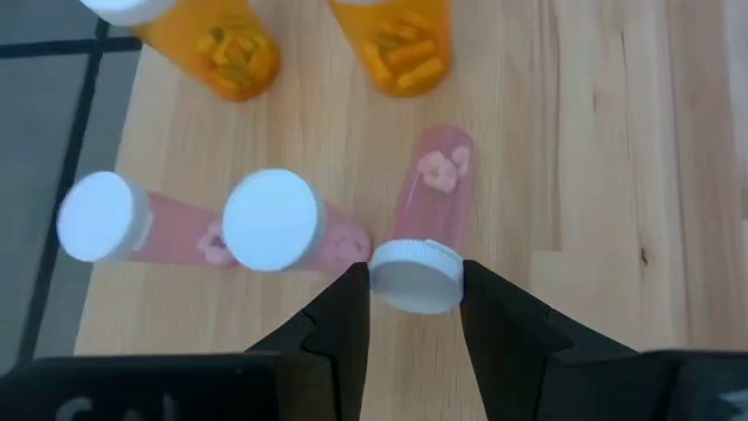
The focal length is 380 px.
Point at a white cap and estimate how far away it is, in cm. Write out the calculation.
Pixel: (105, 220)
Endpoints: (59, 216), (151, 216)
Apparent size = 151 - 59 = 92 px
Actual size ≈ 2.7 cm
Depth = focal length * actual size / apparent size = 380 * 2.7 / 92 = 11.2 cm
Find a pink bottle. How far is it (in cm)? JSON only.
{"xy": [416, 262], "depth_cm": 9.5}
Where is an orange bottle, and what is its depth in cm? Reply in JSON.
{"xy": [208, 33], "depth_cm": 14.0}
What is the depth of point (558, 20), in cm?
30.0
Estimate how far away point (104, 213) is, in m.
0.107
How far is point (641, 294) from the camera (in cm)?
25.2
